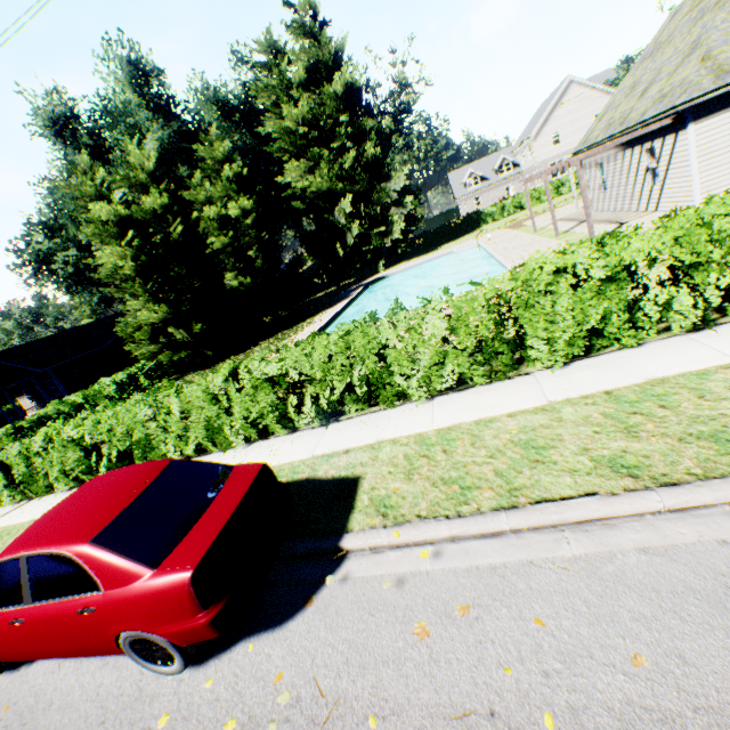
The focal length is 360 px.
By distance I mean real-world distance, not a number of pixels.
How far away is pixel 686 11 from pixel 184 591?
87.7ft

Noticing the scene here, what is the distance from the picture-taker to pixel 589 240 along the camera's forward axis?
20.2ft

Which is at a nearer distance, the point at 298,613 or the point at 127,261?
the point at 298,613

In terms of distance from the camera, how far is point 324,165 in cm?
3469

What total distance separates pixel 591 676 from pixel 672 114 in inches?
634

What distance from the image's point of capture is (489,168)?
59.8m

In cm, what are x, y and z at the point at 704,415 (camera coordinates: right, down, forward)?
(373, 56, 401)

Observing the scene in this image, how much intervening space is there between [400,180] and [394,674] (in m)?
37.9

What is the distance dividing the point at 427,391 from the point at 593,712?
16.4 feet

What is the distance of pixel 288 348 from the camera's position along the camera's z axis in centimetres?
808

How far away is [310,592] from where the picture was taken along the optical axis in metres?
3.97

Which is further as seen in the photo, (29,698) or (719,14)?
(719,14)

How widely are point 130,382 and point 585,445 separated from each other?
2238 centimetres

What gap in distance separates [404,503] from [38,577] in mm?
3940

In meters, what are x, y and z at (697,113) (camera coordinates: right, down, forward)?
(10.57, -7.99, 11.60)

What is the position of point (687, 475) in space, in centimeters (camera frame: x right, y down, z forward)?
(303, 103, 343)

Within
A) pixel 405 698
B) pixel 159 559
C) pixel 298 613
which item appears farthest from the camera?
pixel 298 613

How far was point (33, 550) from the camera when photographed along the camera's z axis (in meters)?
3.76

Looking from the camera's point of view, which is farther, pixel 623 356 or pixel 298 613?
pixel 623 356

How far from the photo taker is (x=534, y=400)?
18.1ft

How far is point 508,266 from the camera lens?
626 inches

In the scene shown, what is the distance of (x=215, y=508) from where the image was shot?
3912mm

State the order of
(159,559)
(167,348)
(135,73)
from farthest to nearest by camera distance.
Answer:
(135,73) → (167,348) → (159,559)
